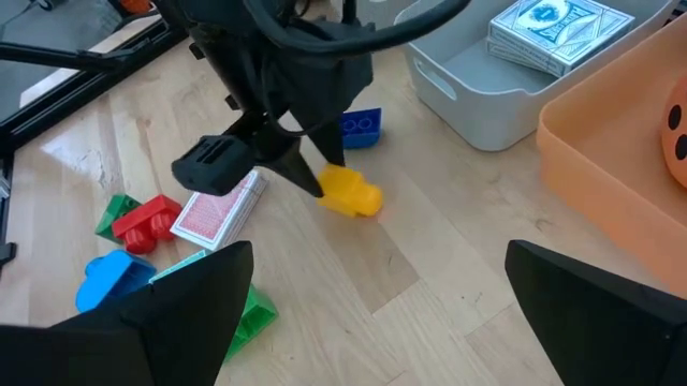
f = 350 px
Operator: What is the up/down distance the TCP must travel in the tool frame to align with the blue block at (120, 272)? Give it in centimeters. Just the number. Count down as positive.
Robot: +12.8
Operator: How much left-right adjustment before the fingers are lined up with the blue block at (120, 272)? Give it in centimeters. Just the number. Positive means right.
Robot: -22.3
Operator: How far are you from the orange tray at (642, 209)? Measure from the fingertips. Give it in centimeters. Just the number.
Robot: 17.4
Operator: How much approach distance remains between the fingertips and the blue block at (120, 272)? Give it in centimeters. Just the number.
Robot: 18.2
